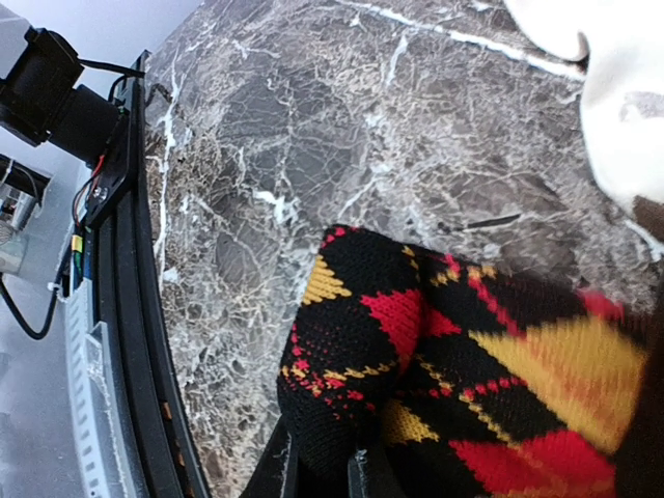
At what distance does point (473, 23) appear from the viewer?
0.109 meters

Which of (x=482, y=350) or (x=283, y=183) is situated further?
(x=283, y=183)

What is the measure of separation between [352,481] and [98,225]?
26.5 cm

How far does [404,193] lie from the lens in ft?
0.343

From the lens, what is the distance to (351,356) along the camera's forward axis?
7.1cm

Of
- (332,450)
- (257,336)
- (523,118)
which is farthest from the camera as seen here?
(257,336)

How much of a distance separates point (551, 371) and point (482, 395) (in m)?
0.017

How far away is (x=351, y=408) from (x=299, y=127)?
0.112m

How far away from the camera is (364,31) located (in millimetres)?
140

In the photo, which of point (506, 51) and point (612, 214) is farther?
point (506, 51)

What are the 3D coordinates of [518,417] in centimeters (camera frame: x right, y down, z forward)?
(4.5, 3.8, 6.7)

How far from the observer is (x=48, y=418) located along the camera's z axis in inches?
7.64

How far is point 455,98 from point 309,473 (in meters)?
0.114

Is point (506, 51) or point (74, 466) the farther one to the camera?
point (74, 466)

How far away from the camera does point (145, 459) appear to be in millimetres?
132

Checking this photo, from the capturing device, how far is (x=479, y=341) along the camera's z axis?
7.8 centimetres

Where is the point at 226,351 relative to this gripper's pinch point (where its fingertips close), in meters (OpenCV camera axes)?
(-0.035, -0.016, 0.027)

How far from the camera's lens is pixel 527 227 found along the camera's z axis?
0.267 ft

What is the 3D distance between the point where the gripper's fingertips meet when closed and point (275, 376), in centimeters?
2.3

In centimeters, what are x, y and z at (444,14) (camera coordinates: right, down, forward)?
(5.0, -9.6, 11.7)

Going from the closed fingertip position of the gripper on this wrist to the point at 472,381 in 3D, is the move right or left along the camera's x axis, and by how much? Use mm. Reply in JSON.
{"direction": "right", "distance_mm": 35}

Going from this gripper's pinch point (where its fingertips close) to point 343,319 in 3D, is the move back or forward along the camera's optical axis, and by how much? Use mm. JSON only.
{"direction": "back", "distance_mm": 19}

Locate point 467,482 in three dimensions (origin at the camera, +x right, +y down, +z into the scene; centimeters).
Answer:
(3.5, 5.6, 6.8)

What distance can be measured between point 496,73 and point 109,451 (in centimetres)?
24.5

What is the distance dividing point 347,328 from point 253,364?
0.173ft

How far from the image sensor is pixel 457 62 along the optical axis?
0.353 ft

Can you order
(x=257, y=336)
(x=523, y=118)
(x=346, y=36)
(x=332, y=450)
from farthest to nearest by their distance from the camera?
(x=346, y=36), (x=257, y=336), (x=523, y=118), (x=332, y=450)
